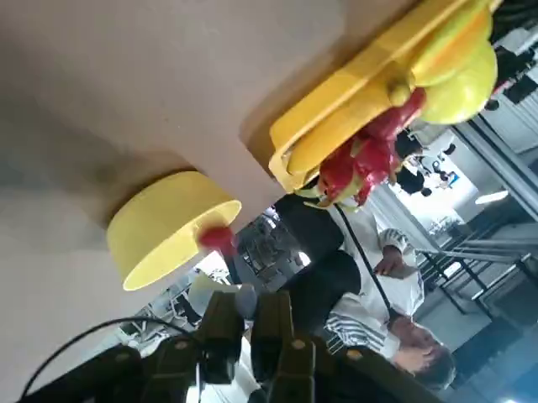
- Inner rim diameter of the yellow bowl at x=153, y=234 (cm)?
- ~10.8cm
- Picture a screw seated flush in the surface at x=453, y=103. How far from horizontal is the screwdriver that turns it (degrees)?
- ~42°
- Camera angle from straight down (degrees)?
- ~80°
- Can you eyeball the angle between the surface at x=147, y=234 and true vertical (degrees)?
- ~16°
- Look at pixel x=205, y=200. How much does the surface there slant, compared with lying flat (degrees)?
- ~73°
